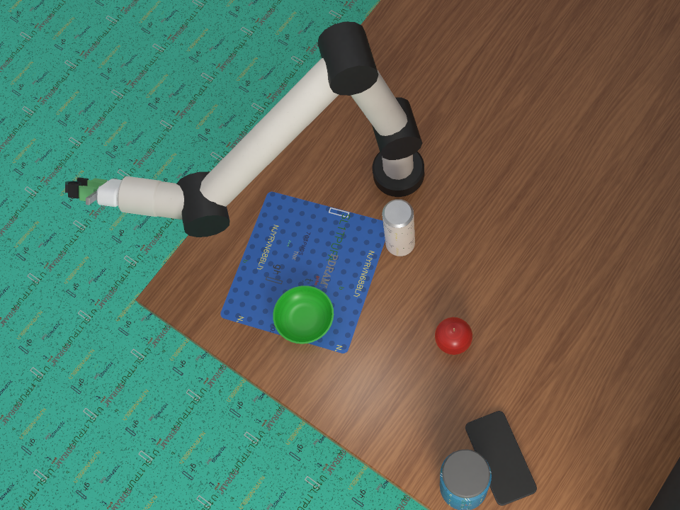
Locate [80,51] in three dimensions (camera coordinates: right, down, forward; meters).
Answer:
(-0.754, -0.591, 2.757)

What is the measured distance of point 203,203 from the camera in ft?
4.825

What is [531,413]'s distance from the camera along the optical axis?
62.13 inches

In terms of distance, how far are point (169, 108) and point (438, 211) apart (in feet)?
3.867

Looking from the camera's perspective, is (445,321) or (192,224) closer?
(192,224)

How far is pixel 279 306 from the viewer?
1670 mm

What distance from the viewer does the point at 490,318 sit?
1.647m

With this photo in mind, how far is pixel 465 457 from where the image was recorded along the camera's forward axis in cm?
142.7

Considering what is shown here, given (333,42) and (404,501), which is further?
(404,501)

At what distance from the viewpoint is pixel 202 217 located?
146.4cm

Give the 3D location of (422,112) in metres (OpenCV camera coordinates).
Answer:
(0.158, -0.271, 1.815)

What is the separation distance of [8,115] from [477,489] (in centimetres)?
187.9

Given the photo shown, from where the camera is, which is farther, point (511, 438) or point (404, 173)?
point (404, 173)

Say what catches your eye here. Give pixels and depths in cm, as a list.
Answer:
- phone (501, 457): 154.7 cm
- can (399, 227): 158.6 cm

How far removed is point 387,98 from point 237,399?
1.075m

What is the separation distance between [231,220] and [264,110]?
922 mm

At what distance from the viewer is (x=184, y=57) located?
2716 millimetres

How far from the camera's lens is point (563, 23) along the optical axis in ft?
6.109
